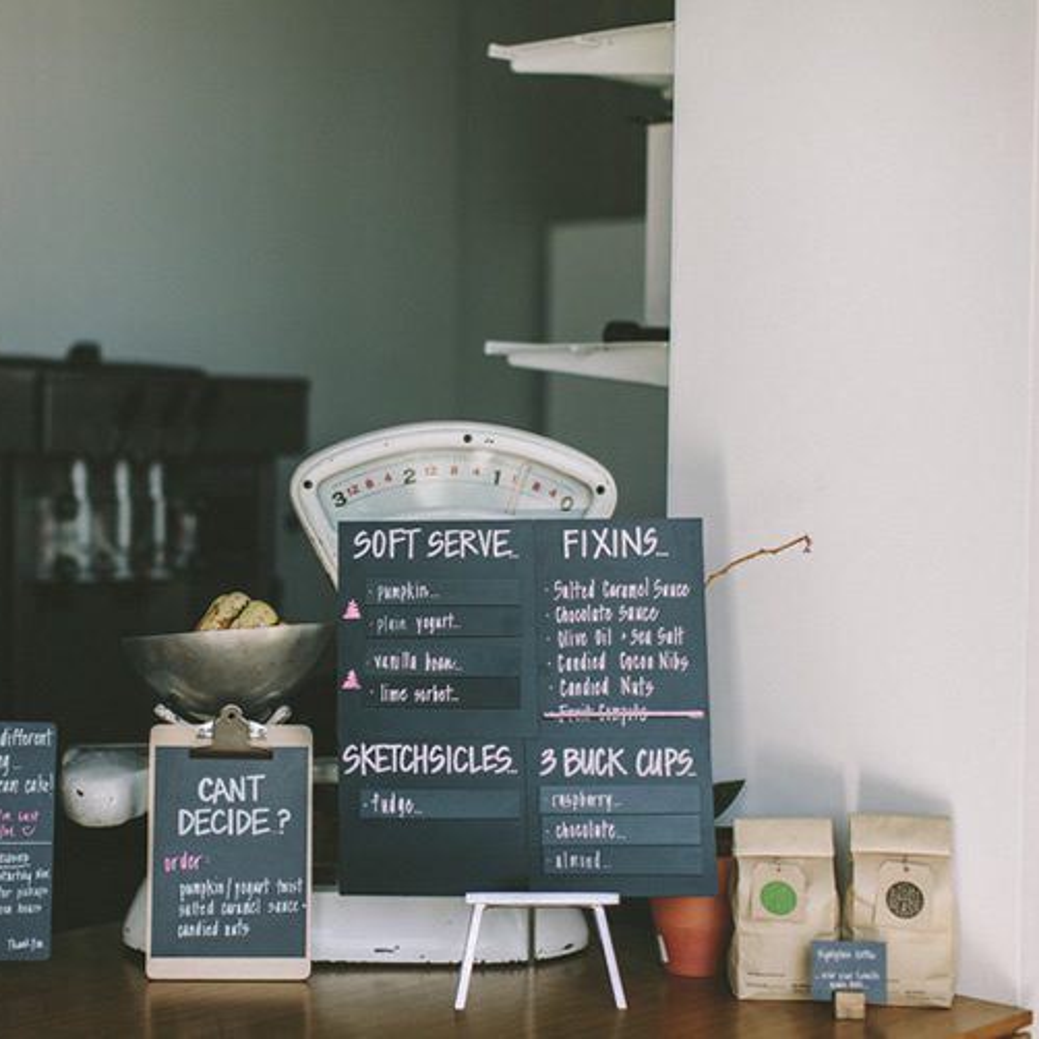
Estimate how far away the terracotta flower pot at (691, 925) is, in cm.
212.5
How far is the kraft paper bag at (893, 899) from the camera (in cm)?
203.7
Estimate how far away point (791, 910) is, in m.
2.051
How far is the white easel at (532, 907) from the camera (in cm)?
201.6
